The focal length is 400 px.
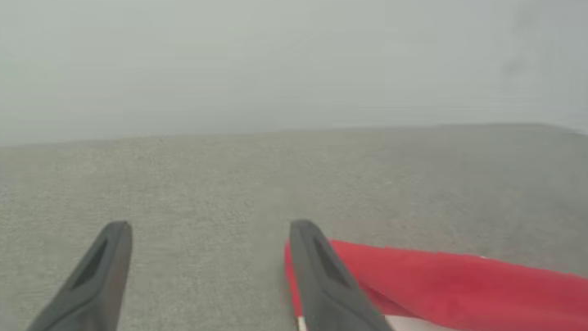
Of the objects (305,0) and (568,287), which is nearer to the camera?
(568,287)

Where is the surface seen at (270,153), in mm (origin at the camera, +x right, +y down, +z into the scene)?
(-26, -12, 428)

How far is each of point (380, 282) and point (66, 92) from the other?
1.704ft

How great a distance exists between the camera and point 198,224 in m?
0.304

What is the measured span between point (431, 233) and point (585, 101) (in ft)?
2.682

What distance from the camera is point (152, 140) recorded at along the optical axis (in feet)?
1.422

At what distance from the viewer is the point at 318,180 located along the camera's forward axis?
1.276ft

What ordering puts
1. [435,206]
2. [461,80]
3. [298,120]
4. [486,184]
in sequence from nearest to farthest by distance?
[435,206]
[486,184]
[298,120]
[461,80]

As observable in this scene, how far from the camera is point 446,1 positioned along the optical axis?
0.706 metres

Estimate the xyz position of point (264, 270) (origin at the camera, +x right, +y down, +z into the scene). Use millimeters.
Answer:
(-21, 74, 276)

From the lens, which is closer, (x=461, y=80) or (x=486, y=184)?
(x=486, y=184)

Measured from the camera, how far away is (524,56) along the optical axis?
828 millimetres

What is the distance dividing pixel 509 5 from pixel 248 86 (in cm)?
46.5

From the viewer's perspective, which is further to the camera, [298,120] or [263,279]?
[298,120]

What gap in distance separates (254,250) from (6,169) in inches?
9.83

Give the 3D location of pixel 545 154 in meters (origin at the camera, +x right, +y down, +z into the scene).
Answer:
(0.302, -0.012, 0.541)

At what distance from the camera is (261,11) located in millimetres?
599

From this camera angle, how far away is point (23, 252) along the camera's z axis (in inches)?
9.80

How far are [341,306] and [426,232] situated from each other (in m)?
0.288

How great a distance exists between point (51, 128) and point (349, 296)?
24.39 inches

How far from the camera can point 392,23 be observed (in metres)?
0.690

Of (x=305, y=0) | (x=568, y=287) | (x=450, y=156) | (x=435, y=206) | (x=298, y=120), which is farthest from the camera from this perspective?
(x=298, y=120)

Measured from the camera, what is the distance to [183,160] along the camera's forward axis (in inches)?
15.48
